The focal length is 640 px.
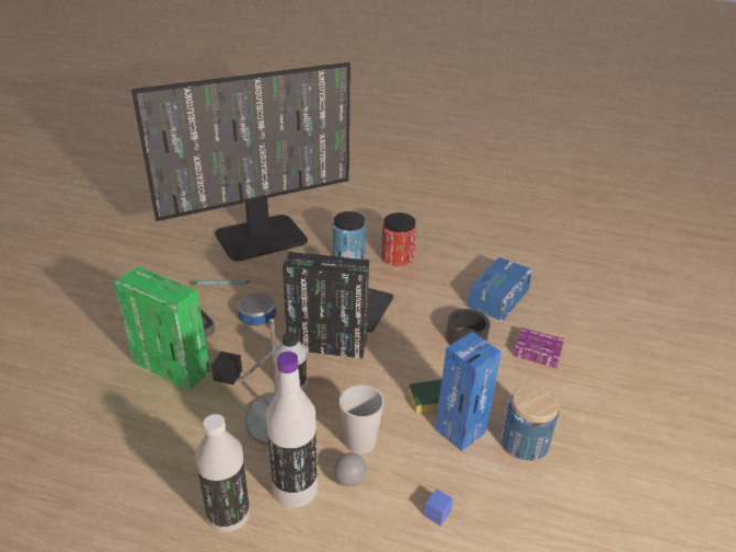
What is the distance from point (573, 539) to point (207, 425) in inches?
24.12

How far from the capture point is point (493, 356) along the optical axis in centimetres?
107.9

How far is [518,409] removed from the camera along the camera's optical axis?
1110mm

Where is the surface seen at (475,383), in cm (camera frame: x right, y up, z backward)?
(18.3, -18.3, -108.1)

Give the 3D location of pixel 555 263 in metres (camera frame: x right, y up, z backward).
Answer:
(0.502, 0.033, -1.700)

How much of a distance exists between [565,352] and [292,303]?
0.61m

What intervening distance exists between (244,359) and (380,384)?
295 millimetres

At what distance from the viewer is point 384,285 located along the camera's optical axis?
1596 mm

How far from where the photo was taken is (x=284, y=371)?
0.92 metres

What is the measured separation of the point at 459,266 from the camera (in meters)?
1.67

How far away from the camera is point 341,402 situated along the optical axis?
3.682 ft

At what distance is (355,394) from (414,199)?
36.98 inches

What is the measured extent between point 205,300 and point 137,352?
249mm

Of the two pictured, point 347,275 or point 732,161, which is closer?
point 347,275

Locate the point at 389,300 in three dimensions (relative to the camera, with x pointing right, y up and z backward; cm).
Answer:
(5.1, -5.9, -153.1)

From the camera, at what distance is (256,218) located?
172.7 centimetres

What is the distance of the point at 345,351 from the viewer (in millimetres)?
1366

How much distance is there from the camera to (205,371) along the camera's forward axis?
4.299ft

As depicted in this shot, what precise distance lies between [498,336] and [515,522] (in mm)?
478
